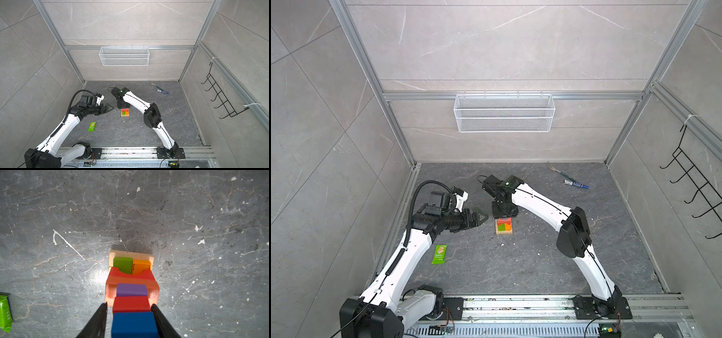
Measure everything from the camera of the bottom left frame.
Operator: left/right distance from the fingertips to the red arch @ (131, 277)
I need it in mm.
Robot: 4 mm to the right.
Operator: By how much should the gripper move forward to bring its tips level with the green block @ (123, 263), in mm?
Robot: 60 mm.
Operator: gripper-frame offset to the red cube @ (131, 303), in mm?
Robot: 3 mm to the right; 18 mm up; 8 mm back.
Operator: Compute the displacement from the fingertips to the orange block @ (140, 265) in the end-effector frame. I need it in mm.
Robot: 19 mm to the right; 9 mm up; 60 mm forward.
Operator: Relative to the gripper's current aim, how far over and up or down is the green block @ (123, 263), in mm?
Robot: 7 mm to the left; 11 mm up.
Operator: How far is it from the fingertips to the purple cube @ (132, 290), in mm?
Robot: 19 mm.
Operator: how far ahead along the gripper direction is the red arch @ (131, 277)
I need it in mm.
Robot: 30 mm.
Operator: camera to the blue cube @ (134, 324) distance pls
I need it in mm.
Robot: 65 mm.
